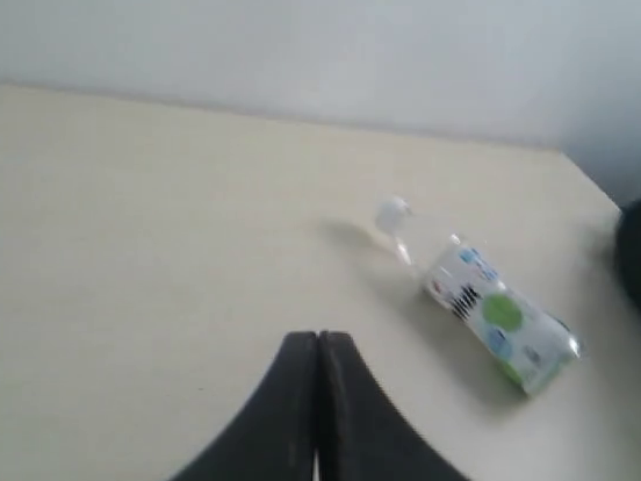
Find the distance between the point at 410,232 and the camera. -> around 66.7 centimeters
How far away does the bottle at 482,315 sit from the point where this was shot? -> around 54.8 centimeters
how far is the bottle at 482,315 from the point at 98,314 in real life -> around 34.1 centimeters
